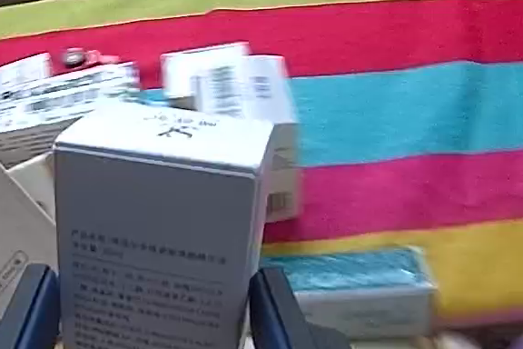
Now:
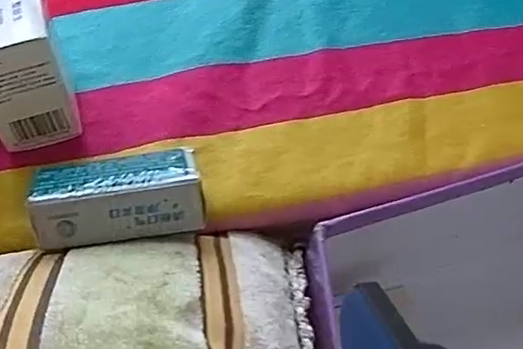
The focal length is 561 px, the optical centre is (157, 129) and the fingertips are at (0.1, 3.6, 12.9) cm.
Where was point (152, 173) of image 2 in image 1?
[386, 274]
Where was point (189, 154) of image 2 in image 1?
[420, 256]
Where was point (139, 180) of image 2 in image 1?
[374, 282]
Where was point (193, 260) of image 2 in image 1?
out of view
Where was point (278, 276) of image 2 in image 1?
out of view
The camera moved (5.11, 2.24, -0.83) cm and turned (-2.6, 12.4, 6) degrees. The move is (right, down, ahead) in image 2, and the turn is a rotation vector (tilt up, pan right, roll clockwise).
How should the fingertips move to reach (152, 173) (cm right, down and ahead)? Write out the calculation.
Match in image 1: (386, 274)
Lens distortion: too large to triangulate
Estimated depth ≈ 22.2 cm
Right of the camera = (x − centre x) × depth ÷ focal length = (152 − 157) × 22.2 ÷ 561 = -0.2 cm
Down from the camera = (y − centre y) × depth ÷ focal length = (173 − 129) × 22.2 ÷ 561 = 1.7 cm
Offset = (right, down, depth) − fingertips = (-0.2, 1.7, 22.2) − (0.1, 3.6, 12.9) = (-0.3, -1.9, 9.3) cm
Between the fingers? no
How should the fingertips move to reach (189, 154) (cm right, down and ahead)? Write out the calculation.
Match in image 1: (420, 256)
Lens distortion: too large to triangulate
Estimated depth ≈ 23.4 cm
Right of the camera = (x − centre x) × depth ÷ focal length = (189 − 157) × 23.4 ÷ 561 = 1.3 cm
Down from the camera = (y − centre y) × depth ÷ focal length = (154 − 129) × 23.4 ÷ 561 = 1.0 cm
Offset = (right, down, depth) − fingertips = (1.3, 1.0, 23.4) − (0.1, 3.6, 12.9) = (1.2, -2.6, 10.5) cm
Between the fingers? no
